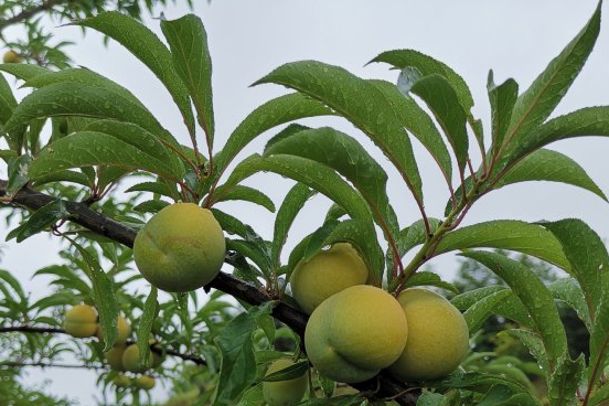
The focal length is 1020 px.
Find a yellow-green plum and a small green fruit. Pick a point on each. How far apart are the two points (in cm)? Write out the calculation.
Yellow-green plum: pixel (355, 333), depth ≈ 50.1 cm
Small green fruit: pixel (327, 275), depth ≈ 54.9 cm
Offset across the image ≈ 3.4 cm
Depth offset = 54.9 − 50.1 = 4.8 cm
Straight-line distance = √(offset across the image² + depth offset²) = √(3.4² + 4.8²) = 5.9 cm
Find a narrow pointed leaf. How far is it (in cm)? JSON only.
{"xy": [602, 128], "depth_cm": 48.2}
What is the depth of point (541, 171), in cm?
51.4
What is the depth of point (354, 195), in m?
0.536
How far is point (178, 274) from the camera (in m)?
0.542
